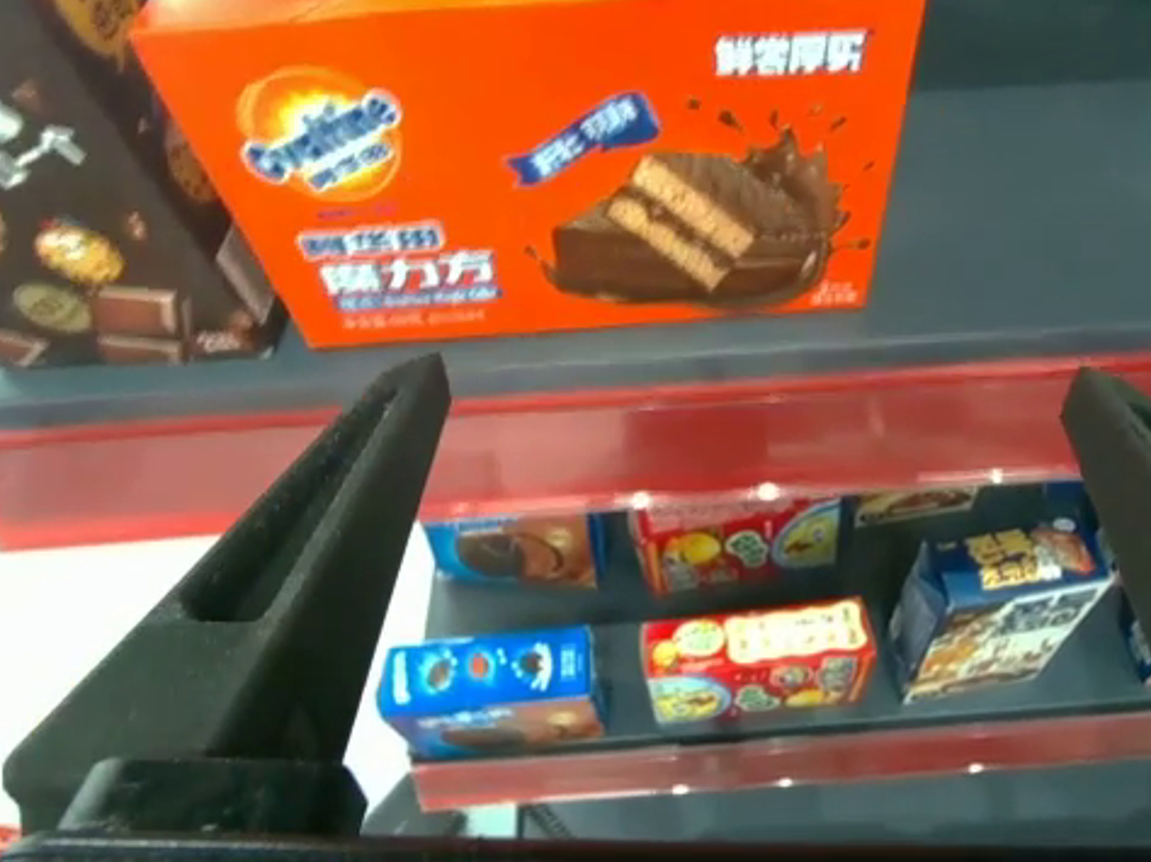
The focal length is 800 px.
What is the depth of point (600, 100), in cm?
16.9
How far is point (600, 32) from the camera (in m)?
0.158
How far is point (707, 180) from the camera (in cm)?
18.5
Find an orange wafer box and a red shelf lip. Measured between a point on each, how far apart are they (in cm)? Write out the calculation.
Orange wafer box: pixel (511, 159), depth ≈ 17.8 cm
Red shelf lip: pixel (948, 751), depth ≈ 52.0 cm
Difference in the image plane ≈ 33.9 cm
Depth difference = 52.0 - 17.8 = 34.2 cm
Straight-line distance = sqrt(difference in the image plane^2 + depth difference^2) = sqrt(33.9^2 + 34.2^2) = 48.2 cm
